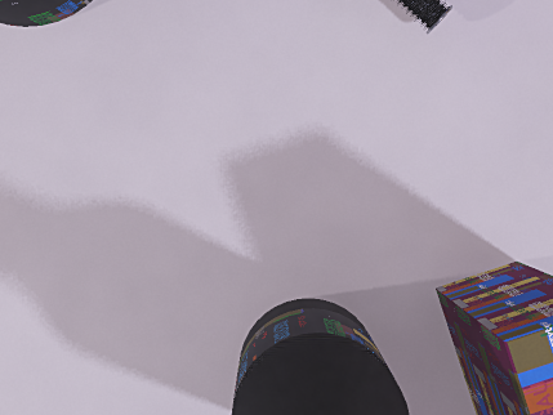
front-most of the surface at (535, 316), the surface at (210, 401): the surface at (535, 316)
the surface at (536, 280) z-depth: 50.1cm
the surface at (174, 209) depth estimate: 57.1cm
